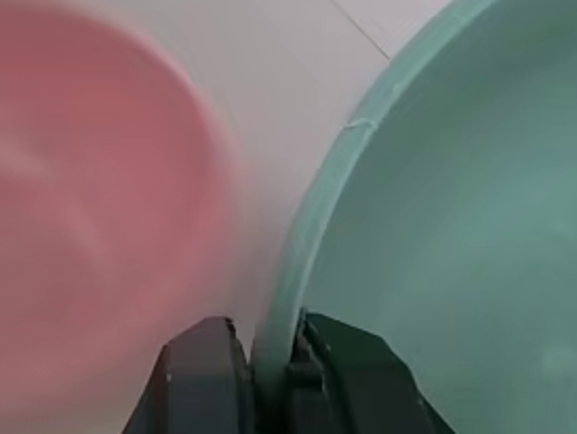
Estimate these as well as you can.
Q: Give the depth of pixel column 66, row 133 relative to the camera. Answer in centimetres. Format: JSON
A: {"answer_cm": 24.9}
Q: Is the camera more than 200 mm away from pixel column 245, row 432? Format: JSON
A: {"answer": false}
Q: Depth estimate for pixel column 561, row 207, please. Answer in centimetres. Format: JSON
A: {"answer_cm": 13.0}
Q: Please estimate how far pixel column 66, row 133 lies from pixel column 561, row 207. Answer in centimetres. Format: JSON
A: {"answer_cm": 16.3}
